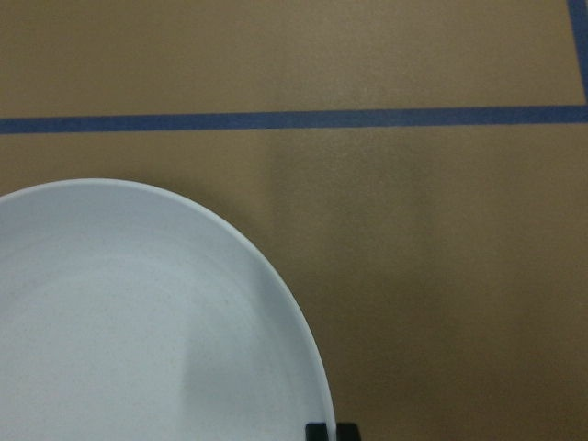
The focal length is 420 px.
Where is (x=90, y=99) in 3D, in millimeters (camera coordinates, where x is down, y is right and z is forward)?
(-67, -115, 239)

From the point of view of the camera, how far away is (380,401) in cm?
18.1

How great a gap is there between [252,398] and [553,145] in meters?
0.185

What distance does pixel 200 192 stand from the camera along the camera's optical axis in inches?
8.52

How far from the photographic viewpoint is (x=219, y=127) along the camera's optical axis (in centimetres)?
22.6

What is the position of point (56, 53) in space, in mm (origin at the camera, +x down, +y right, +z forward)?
(-98, -141, 251)

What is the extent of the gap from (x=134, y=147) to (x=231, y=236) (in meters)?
0.087

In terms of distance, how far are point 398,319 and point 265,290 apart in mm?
61

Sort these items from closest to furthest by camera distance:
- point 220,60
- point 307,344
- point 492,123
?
point 307,344 < point 492,123 < point 220,60

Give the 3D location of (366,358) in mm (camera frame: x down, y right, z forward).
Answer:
(61, 31, 186)

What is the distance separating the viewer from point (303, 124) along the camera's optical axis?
0.222m

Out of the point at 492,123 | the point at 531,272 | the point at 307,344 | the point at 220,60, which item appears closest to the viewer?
the point at 307,344

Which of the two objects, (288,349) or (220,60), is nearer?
(288,349)

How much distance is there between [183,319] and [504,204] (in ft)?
0.526

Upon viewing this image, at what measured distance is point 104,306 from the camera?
205 millimetres

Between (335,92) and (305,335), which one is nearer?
(305,335)

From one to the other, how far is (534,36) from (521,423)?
0.190 meters

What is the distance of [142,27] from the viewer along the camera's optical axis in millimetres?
250

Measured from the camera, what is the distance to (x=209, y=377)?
0.633ft

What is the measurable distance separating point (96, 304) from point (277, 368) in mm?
95

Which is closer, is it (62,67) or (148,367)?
(148,367)

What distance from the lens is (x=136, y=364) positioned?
0.199 metres

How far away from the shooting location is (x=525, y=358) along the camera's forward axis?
0.181m
